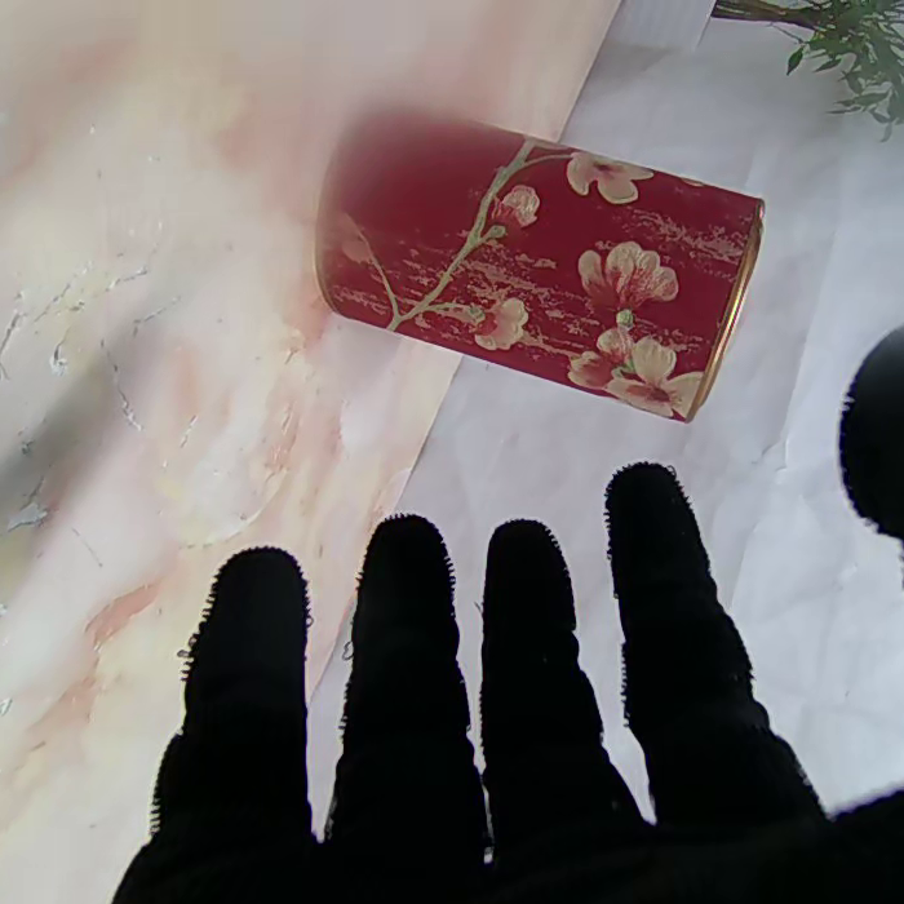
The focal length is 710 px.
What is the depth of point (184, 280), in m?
0.237
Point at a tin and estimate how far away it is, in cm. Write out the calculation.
Position in the image: (537, 265)
Endpoints: (325, 190), (737, 317)
Size in the image = √((737 - 325)² + (317 - 190)²) = 431 px
Actual size ≈ 18.4 cm
Depth = focal length × actual size / size in the image = 710 × 18.4 / 431 = 30.3 cm
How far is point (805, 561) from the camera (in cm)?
46.0
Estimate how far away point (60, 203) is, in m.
0.182
